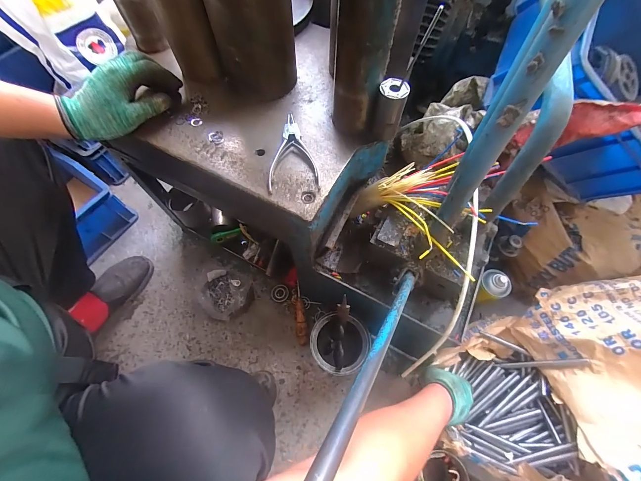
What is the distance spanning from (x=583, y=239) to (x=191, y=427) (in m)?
0.808

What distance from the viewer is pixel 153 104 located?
1.302 feet

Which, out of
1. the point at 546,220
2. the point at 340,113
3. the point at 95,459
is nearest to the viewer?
the point at 95,459

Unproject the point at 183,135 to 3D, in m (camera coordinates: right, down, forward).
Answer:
(-0.201, -0.154, 0.407)

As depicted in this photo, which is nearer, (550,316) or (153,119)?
(153,119)

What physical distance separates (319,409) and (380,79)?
2.194 feet

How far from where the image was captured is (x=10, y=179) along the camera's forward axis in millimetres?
381

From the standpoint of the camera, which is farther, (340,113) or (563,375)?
(563,375)

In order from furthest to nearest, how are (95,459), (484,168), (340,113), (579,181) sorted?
(579,181), (340,113), (484,168), (95,459)

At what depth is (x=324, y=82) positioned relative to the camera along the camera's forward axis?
1.501ft

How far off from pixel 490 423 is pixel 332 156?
0.611m

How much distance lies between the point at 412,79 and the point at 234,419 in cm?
68.7

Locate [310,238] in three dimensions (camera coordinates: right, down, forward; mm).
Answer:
(-15, -3, 401)

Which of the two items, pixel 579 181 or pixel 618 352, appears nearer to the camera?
pixel 618 352

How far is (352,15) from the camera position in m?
0.287

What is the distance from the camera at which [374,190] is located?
462 mm

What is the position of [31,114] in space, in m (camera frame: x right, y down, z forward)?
(-0.362, -0.157, 0.347)

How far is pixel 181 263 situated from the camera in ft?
2.629

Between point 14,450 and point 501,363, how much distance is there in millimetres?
726

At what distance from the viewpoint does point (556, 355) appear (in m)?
0.529

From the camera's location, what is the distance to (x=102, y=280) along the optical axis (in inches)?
28.37

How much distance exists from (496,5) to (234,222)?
2.467ft

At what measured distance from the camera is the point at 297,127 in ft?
1.328
